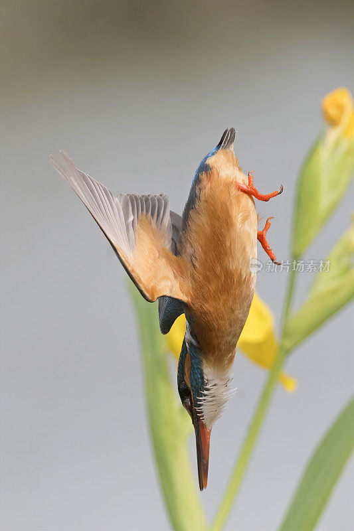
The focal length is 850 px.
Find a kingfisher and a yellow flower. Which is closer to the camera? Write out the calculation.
Kingfisher: at (190, 268), depth ≈ 35.3 cm
Yellow flower: at (248, 340), depth ≈ 50.0 cm
Comparison: 35.3 < 50.0
Closer to the camera: kingfisher
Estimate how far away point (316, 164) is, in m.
0.47
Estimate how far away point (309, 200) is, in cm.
47.5
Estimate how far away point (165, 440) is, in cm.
55.8
